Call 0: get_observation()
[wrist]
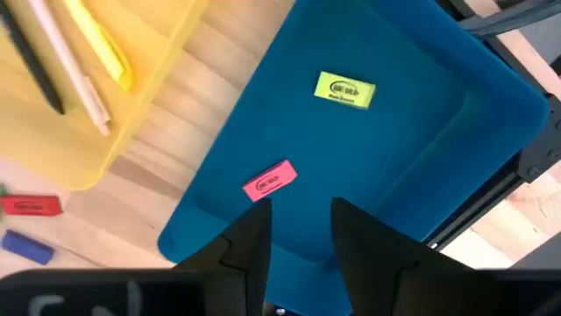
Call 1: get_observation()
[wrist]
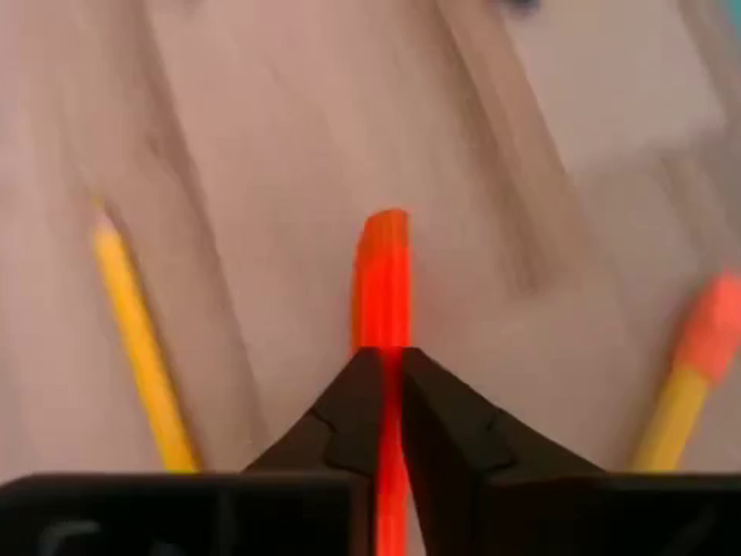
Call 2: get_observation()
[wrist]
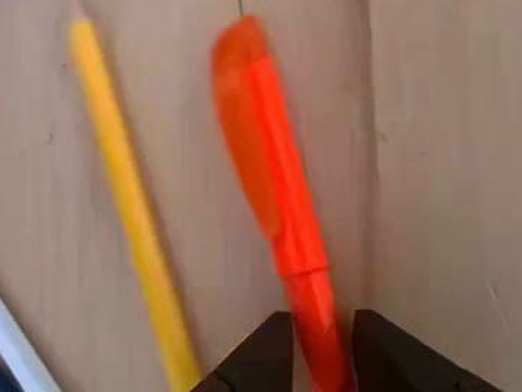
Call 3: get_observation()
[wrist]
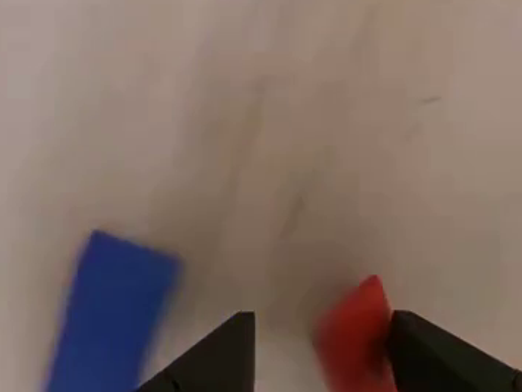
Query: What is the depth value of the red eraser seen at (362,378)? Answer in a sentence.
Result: Looking through the camera, the red eraser seen at (362,378) is about 0.109m away.
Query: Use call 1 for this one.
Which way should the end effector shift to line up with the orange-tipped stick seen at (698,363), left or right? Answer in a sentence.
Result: Relative to my fingers, the orange-tipped stick seen at (698,363) is on my right.
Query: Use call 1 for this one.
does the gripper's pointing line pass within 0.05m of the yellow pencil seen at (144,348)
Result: No.
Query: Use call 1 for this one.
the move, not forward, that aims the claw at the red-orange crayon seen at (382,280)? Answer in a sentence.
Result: The end effector points straight at the red-orange crayon seen at (382,280) after shifting 0.002m left and 0.012m up.
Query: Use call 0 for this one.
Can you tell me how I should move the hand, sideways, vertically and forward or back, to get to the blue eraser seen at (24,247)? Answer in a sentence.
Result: My fingers reach the blue eraser seen at (24,247) once I move 0.281m left, 0.138m down and 0.153m forward.
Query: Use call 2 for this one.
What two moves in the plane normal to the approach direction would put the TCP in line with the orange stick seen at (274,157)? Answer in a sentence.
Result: For the TCP to aim directly at the orange stick seen at (274,157), the required in-plane correction is 0.013m left and 0.037m up.
